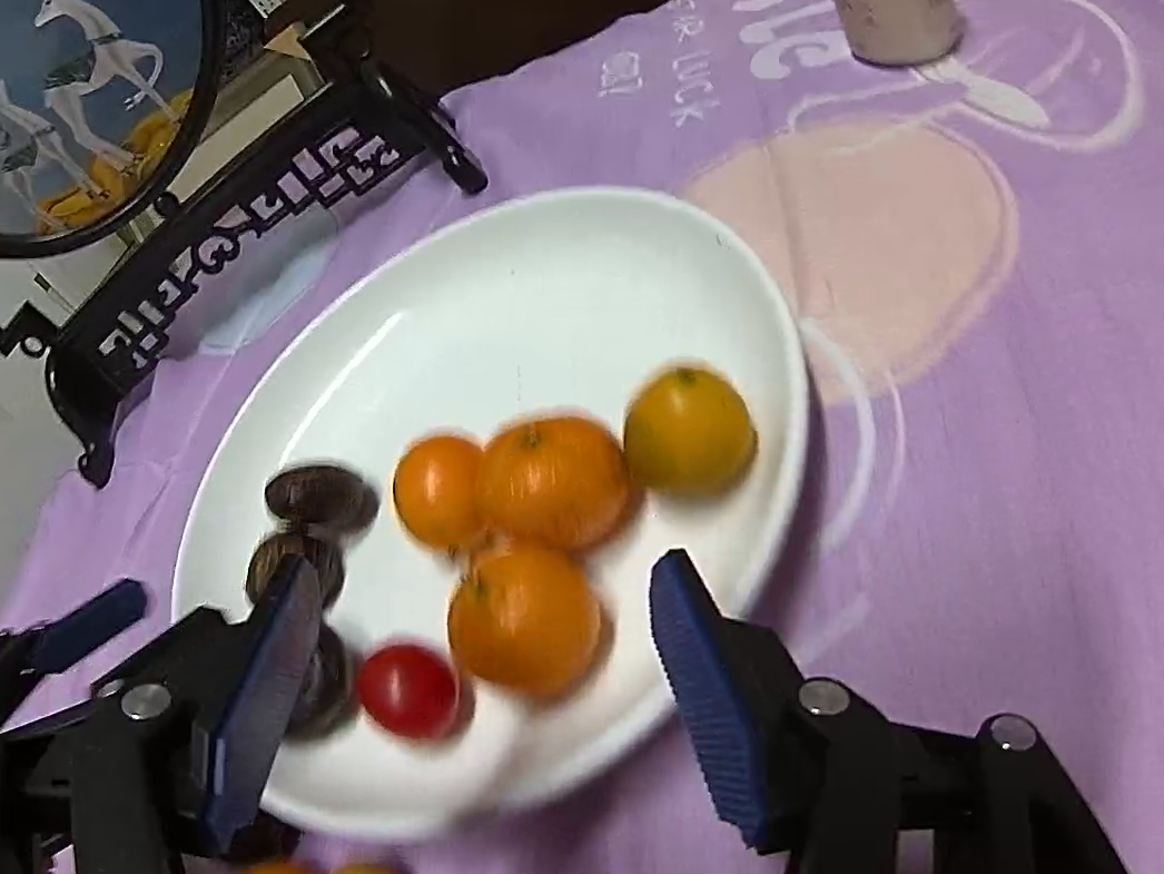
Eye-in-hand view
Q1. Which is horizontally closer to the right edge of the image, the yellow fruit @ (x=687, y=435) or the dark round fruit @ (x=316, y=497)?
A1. the yellow fruit

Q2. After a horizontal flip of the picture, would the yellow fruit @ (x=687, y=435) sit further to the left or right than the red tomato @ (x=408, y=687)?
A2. left

